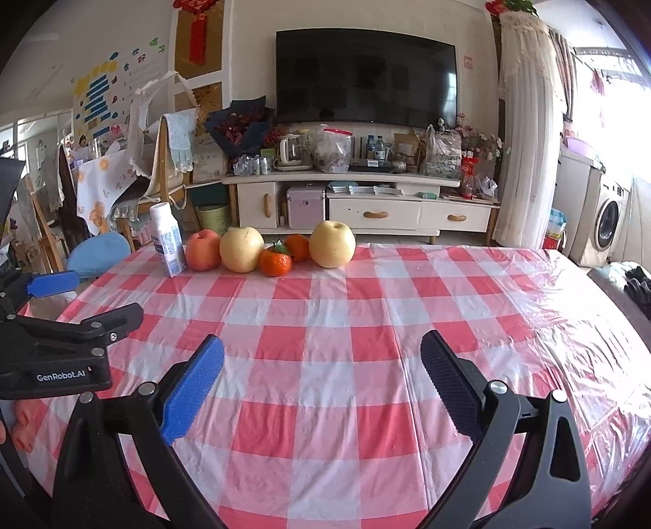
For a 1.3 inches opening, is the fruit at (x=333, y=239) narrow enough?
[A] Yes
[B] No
[B]
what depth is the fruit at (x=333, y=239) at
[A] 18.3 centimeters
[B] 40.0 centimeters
[B]
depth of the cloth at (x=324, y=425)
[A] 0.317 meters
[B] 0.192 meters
[B]
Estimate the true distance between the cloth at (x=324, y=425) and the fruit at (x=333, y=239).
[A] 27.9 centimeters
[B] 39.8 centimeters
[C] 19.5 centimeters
[A]
